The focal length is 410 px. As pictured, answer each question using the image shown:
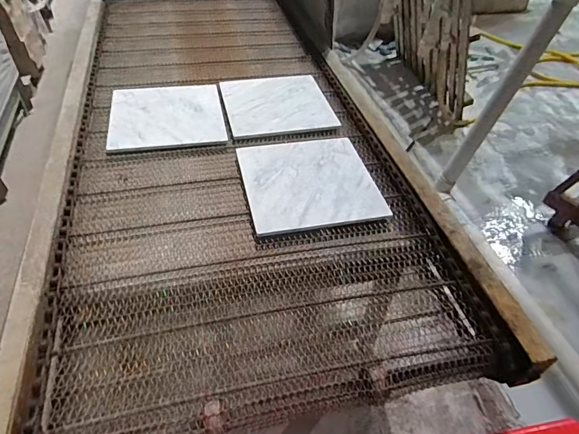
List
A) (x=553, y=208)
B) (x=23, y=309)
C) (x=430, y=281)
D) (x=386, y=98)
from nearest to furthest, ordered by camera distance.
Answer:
(x=23, y=309) < (x=430, y=281) < (x=553, y=208) < (x=386, y=98)

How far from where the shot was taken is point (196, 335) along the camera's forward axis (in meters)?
0.68

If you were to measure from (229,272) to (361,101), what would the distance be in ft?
2.45

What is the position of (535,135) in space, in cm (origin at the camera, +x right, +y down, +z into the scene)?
(144.5, -47.5, 242.9)

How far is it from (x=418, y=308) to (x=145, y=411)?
0.49 meters

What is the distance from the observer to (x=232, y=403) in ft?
2.01

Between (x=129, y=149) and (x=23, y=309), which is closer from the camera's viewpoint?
(x=23, y=309)

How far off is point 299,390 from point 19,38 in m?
2.57

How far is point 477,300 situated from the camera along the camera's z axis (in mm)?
754

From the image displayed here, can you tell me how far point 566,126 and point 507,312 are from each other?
2.23m

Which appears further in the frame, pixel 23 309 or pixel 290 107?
pixel 290 107

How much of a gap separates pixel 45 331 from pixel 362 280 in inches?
22.13

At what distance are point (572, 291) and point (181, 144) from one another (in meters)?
1.59

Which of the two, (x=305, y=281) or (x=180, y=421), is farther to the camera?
(x=305, y=281)

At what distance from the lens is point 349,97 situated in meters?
1.26

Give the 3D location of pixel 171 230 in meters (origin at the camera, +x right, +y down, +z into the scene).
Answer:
(-0.248, 0.029, 0.849)

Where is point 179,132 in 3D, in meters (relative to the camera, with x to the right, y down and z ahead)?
(-0.287, -0.219, 1.062)

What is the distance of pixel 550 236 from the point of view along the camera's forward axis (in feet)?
5.96

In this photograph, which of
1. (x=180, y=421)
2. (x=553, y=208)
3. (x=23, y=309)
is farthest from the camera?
(x=553, y=208)

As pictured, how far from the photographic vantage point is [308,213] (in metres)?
0.88

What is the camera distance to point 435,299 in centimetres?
75.5

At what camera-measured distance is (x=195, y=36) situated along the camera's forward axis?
4.984ft

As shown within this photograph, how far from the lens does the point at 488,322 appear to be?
28.53 inches
